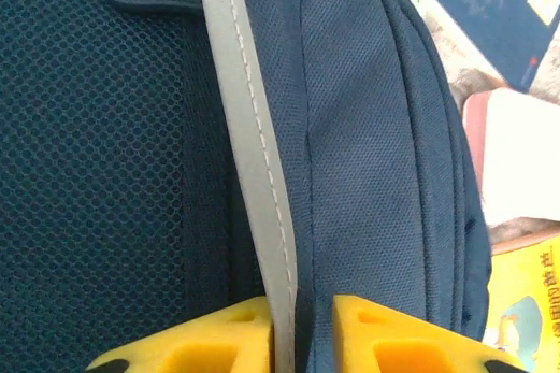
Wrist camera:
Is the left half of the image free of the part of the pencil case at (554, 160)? yes
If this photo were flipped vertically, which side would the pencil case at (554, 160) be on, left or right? right
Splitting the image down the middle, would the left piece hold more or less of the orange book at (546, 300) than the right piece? less
